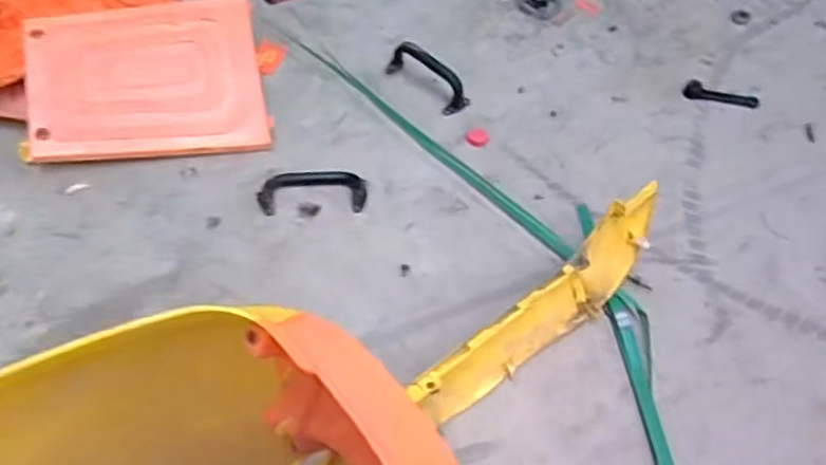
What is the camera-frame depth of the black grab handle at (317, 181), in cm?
97.0
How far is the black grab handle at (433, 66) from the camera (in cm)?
110.0
